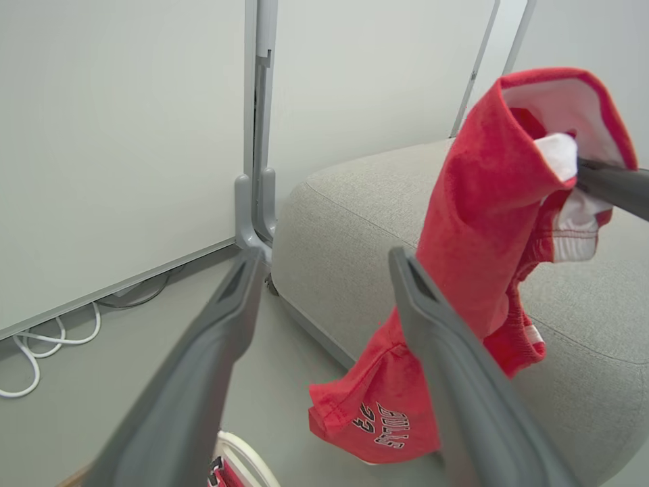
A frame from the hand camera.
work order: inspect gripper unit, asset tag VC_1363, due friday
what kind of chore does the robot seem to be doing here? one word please laundry
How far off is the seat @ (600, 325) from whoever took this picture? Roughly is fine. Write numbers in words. Thirty-two centimetres
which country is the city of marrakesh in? it's in morocco
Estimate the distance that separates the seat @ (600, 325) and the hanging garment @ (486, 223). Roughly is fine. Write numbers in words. Twenty-nine centimetres
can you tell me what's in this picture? a gripper is holding up a red piece of clothing with white trim in front of a rounded light grey upholstered seat, with white panels and some white cable on the floor behind.
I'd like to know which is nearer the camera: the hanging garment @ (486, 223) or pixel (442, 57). The hanging garment @ (486, 223)
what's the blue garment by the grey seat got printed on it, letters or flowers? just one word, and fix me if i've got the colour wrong red
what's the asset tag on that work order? the asset tag is VC_1363.
